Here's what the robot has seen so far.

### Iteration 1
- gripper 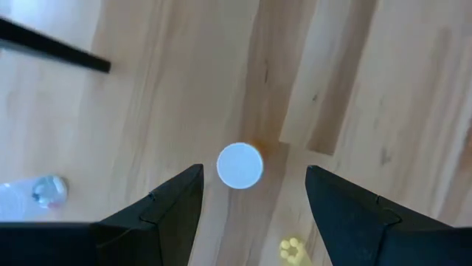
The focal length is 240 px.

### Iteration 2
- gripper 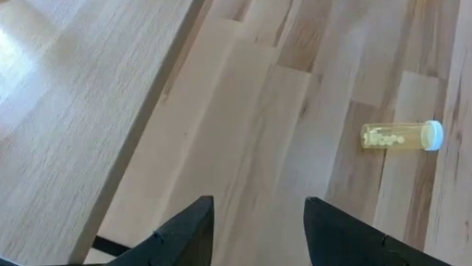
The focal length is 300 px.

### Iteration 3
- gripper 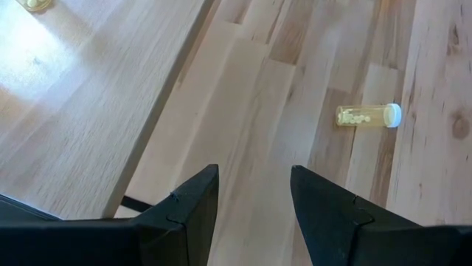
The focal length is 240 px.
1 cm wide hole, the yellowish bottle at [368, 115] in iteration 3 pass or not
No

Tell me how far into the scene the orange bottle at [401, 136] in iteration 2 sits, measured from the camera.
28.0 cm

